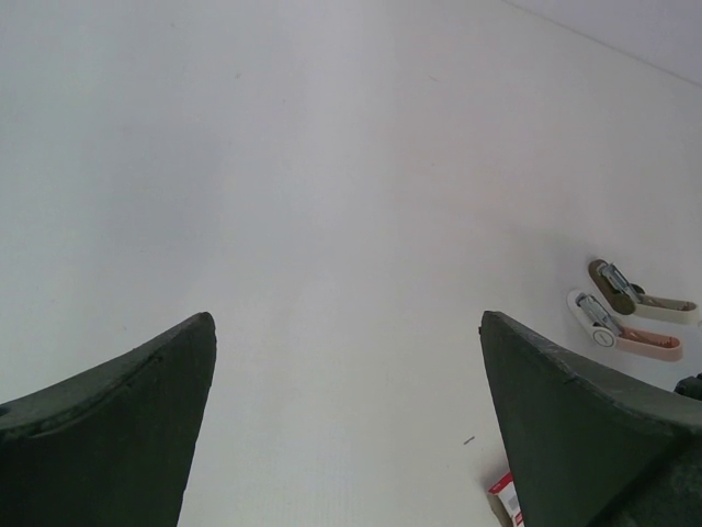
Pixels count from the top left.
### What's the z-distance of pixel (190, 358) from the camera?
Options: 74 mm | 125 mm
125 mm

### Is pixel (567, 212) farther from the camera than pixel (529, 474)?
Options: Yes | No
Yes

### how far pixel (386, 411) from pixel (567, 212)
Options: 170 mm | 323 mm | 616 mm
323 mm

### Would pixel (309, 354) be more than 800 mm from the camera in this shot?
Options: No | Yes
No

